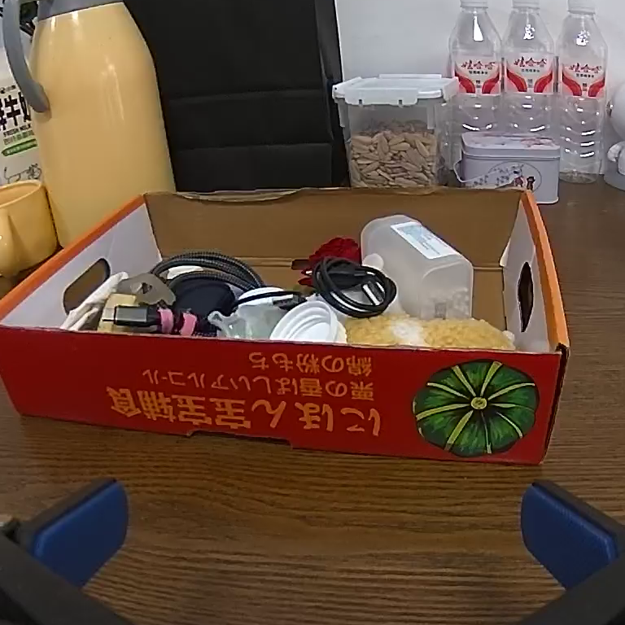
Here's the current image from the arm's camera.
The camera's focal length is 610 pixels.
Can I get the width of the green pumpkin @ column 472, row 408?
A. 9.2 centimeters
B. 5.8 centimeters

B

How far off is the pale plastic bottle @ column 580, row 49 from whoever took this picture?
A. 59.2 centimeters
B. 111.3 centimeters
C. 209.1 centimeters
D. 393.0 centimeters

A

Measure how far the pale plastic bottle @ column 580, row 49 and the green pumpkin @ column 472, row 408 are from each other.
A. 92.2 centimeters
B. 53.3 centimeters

B

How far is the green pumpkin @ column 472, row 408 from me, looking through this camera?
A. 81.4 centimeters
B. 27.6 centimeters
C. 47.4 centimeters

B

